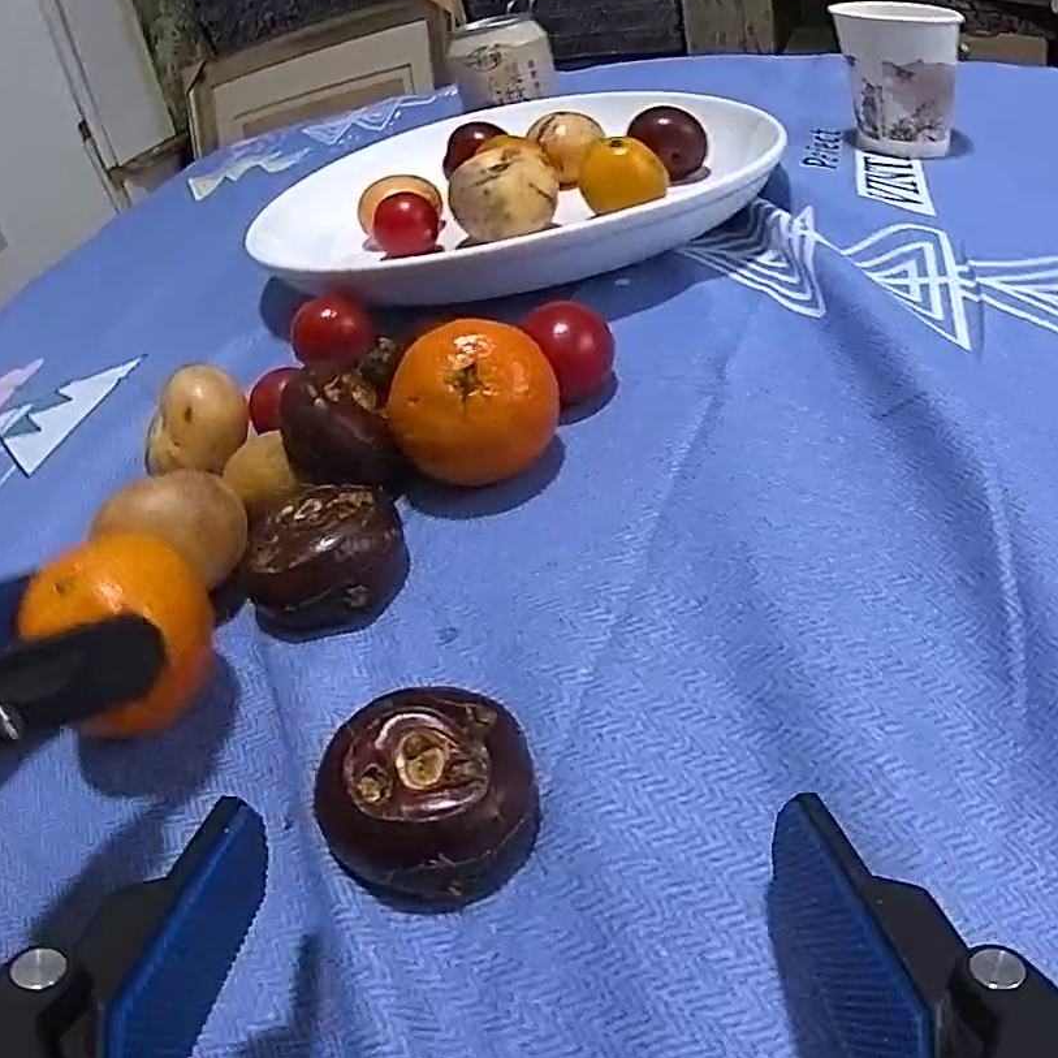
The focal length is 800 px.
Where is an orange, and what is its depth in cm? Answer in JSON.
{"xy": [470, 398], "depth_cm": 19.8}
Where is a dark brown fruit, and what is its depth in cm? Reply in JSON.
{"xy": [427, 798], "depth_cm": 13.5}
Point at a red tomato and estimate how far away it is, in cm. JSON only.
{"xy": [571, 333], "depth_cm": 22.7}
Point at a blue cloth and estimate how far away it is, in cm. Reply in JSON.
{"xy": [1006, 499], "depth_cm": 16.8}
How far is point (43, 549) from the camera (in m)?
0.260
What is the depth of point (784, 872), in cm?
11.3
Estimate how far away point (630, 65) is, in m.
0.548
